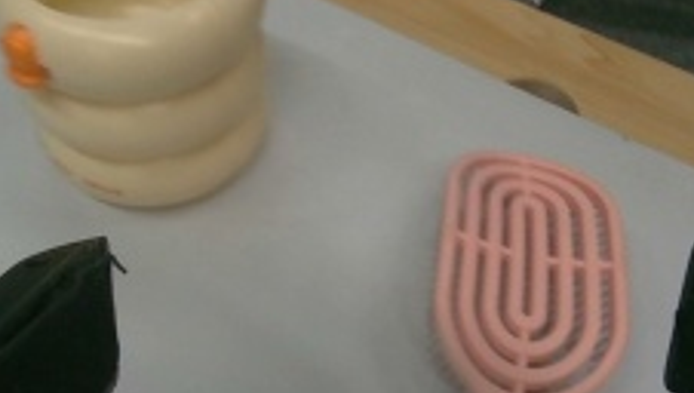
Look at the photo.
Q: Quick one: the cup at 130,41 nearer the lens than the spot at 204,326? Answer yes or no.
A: yes
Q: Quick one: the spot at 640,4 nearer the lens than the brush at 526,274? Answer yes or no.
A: no
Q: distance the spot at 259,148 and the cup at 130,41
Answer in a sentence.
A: The distance of the spot at 259,148 from the cup at 130,41 is about 10.8 cm.
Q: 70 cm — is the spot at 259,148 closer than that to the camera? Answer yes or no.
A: yes
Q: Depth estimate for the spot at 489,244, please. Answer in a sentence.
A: The depth of the spot at 489,244 is 26.1 cm.
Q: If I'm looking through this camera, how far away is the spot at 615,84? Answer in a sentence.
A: The z-distance from the camera to the spot at 615,84 is 40.5 cm.
